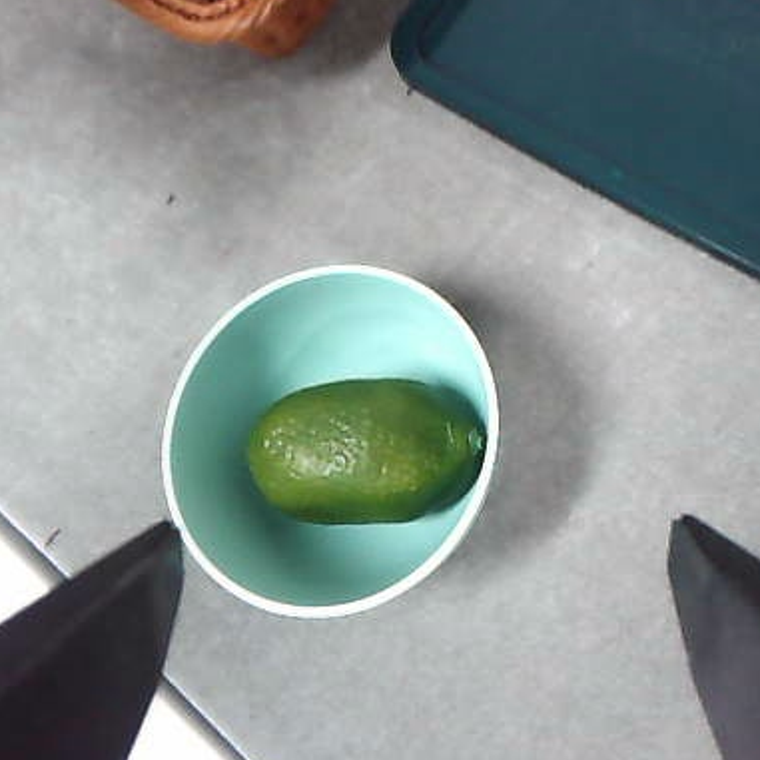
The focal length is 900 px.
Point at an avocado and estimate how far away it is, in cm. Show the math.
Position in the image: (366, 447)
Endpoints: (366, 380), (366, 523)
Size in the image = 523 - 380 = 143 px
Actual size ≈ 5.0 cm
Distance = focal length · actual size / size in the image = 900 · 5.0 / 143 = 31.5 cm
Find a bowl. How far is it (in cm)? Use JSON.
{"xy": [220, 397], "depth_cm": 33.2}
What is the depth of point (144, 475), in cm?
37.9
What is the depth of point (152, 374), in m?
0.393
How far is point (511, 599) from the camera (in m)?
0.324
